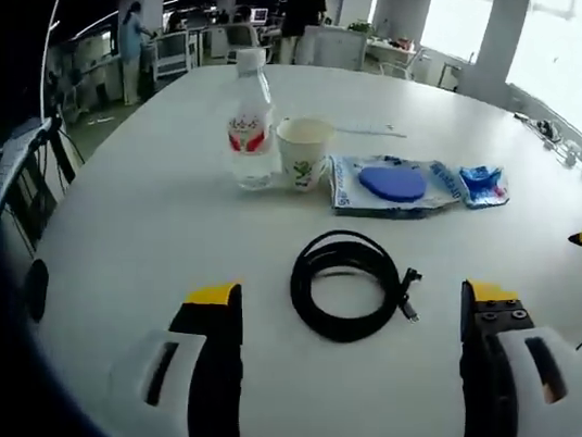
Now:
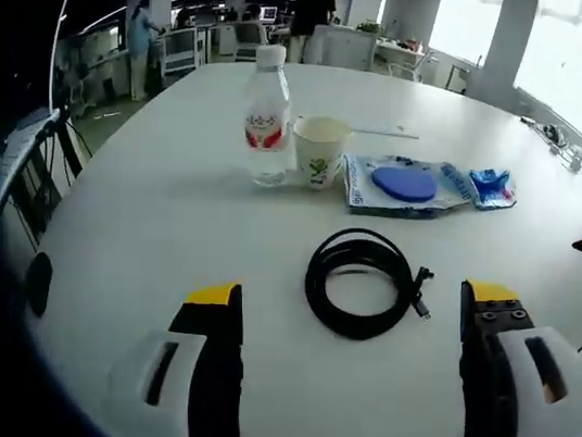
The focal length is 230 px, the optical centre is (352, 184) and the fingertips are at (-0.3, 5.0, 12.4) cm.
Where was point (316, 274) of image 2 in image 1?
[301, 276]
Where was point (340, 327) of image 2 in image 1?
[325, 330]
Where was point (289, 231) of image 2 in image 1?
[274, 233]
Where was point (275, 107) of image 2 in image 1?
[257, 110]
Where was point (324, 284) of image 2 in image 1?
[309, 286]
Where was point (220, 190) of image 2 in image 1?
[209, 194]
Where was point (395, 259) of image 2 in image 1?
[382, 260]
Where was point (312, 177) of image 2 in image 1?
[296, 180]
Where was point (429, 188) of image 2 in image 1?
[418, 187]
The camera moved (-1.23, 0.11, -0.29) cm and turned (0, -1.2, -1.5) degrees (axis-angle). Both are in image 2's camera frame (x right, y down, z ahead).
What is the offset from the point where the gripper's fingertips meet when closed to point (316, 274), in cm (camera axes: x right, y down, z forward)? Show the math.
Same point in image 1: (301, 276)
Lens distortion: too large to triangulate
Depth by eye ≈ 20.4 cm
Right of the camera ≈ -3.4 cm
Down from the camera ≈ 8.5 cm
Offset = (right, down, depth) - fingertips = (-3.4, 8.5, 20.4) - (-0.3, 5.0, 12.4) = (-3.1, 3.5, 8.0) cm
Between the fingers? no
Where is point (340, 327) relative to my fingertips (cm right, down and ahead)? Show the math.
Same point in image 1: (325, 330)
Lens distortion: too large to triangulate
Depth by eye ≈ 17.3 cm
Right of the camera ≈ -1.0 cm
Down from the camera ≈ 12.5 cm
Offset = (right, down, depth) - fingertips = (-1.0, 12.5, 17.3) - (-0.3, 5.0, 12.4) = (-0.7, 7.5, 4.9) cm
Between the fingers? no
